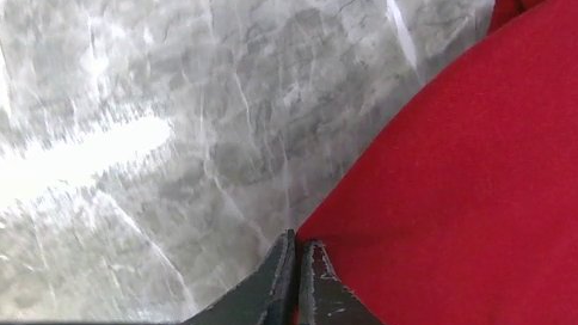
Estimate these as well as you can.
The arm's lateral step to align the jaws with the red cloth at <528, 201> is 9.6 cm right.
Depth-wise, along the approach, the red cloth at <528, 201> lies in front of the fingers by 4.6 cm.
